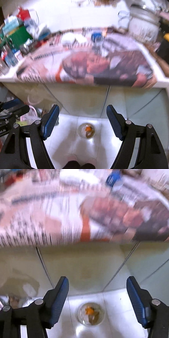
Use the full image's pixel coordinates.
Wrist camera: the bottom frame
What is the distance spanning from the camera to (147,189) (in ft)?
1.637

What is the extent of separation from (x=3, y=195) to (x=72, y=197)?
28.6 cm

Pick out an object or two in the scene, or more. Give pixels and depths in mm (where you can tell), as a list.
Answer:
- clear bowl (90,314)
- spread newspaper (66,217): 292 mm

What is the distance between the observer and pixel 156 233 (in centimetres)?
31.3

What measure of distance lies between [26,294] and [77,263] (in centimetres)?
55.0

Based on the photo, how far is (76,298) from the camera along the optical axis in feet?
2.991

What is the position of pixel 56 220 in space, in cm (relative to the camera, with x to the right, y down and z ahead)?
(-7.1, -8.1, 28.2)

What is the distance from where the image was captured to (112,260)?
0.456 metres

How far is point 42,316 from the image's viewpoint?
0.222ft

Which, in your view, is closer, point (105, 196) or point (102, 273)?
point (105, 196)

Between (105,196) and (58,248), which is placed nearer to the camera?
(58,248)

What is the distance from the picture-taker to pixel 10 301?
77.6 cm

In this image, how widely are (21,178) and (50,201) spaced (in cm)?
31.1

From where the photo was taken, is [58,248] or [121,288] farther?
[121,288]

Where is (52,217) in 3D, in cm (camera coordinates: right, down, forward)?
(-8.4, -9.0, 28.6)

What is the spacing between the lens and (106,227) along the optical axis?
0.938ft

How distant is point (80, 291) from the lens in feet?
2.618
